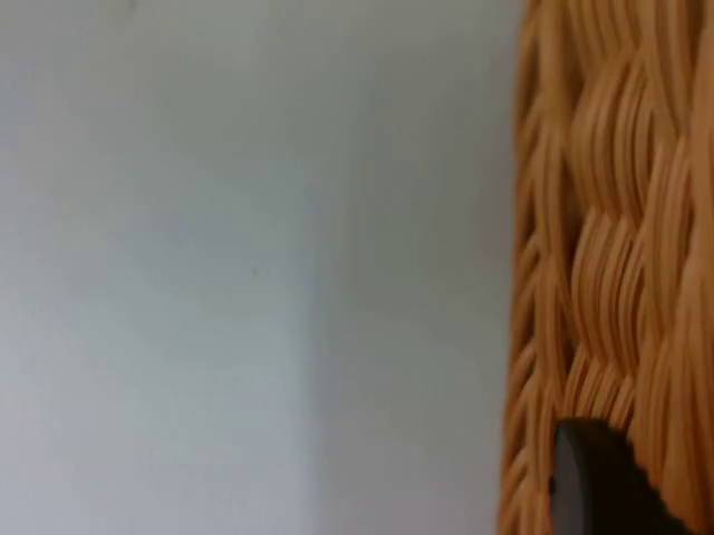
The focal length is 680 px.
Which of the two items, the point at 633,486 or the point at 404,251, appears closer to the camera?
the point at 633,486

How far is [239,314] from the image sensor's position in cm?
19.8

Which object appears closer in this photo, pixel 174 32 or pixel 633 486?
pixel 633 486

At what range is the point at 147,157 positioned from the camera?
7.18 inches

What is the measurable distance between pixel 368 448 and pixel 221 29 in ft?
0.428

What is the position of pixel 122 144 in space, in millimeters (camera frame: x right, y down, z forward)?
(-63, -36, 180)

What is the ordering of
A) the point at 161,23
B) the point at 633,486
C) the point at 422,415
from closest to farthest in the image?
the point at 633,486 → the point at 161,23 → the point at 422,415

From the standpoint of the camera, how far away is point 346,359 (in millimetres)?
208

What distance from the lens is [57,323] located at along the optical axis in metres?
0.188

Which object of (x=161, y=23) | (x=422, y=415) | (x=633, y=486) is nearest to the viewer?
(x=633, y=486)

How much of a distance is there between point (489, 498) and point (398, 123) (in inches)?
4.93

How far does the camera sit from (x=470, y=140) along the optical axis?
197 millimetres

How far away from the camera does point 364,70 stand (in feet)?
0.612

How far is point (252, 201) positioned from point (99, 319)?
0.174 feet

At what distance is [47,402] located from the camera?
19.3cm

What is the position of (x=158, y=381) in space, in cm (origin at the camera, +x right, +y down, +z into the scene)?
(-5.8, 2.9, 19.6)

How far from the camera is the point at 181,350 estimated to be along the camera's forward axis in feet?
0.642

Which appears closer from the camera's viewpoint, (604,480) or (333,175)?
(604,480)

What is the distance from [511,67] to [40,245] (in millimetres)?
137

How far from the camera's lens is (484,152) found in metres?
0.198

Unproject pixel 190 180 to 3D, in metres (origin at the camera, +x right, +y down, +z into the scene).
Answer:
(-0.046, -0.027, 0.186)

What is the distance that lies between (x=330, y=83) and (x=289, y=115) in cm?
1.4

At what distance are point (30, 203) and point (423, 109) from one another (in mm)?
108
